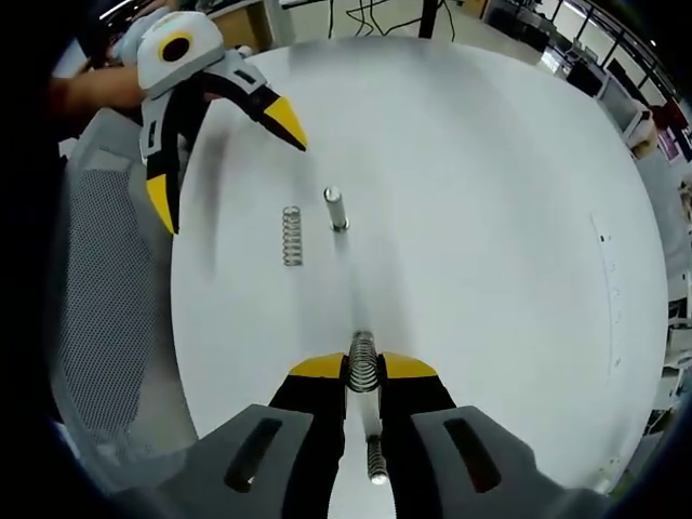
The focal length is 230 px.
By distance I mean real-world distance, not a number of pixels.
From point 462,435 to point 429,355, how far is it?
0.442 ft

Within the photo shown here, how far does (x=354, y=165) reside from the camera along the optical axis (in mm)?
216

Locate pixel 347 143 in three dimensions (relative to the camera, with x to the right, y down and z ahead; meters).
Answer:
(-0.007, -0.119, 0.224)

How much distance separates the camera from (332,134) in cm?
22.8

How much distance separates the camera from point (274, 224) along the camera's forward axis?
0.663ft

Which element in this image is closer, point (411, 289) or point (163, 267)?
point (411, 289)

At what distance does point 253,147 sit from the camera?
22.9 centimetres

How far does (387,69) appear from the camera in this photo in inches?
10.50

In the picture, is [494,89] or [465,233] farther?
[494,89]

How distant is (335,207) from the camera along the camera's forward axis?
0.155m

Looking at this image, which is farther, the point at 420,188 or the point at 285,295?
the point at 420,188

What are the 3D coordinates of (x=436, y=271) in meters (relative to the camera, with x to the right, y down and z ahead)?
(0.070, 0.014, 0.187)

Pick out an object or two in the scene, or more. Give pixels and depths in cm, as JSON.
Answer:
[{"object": "held spring", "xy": [363, 372], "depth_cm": 10.3}]

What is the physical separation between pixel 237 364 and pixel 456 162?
0.972 feet

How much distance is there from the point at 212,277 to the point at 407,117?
0.277 metres

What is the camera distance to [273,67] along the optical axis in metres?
0.283

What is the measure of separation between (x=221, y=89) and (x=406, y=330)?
0.259 meters

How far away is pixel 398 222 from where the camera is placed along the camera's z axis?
0.199m
